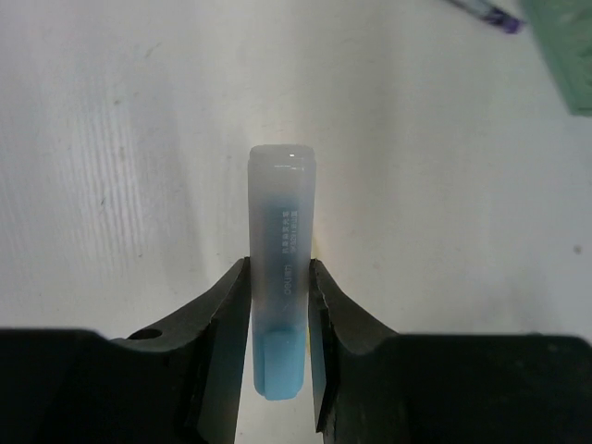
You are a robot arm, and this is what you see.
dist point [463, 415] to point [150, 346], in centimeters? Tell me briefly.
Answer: The distance from point [463, 415] to point [150, 346] is 5.1 centimetres.
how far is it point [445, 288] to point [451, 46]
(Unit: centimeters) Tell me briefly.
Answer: Measured in 3D, the distance from point [445, 288] to point [451, 46] is 17.5 centimetres.
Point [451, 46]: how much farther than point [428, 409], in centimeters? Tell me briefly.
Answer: The range offset of point [451, 46] beyond point [428, 409] is 21.0 centimetres.
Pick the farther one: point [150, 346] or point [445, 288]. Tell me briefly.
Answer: Of point [150, 346] and point [445, 288], the more remote from the camera is point [445, 288].
